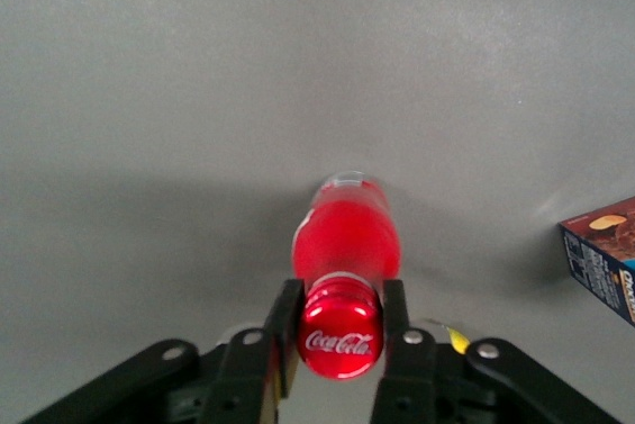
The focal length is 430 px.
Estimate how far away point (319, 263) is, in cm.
16.0
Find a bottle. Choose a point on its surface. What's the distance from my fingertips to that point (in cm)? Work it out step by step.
Where the fingertips would meet: pixel (337, 303), depth: about 15.5 cm
Bottle: pixel (345, 243), depth: about 16.7 cm
Forward = object depth - fingertip depth = 16.7 - 15.5 = 1.2 cm
Right of the fingertips: about 0.2 cm
Down from the fingertips: about -1.9 cm
Total distance = sqrt(forward^2 + right^2 + down^2) = sqrt(1.2^2 + 0.2^2 + (-1.9)^2) = 2.3 cm
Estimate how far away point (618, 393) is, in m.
0.301
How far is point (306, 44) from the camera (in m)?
0.269
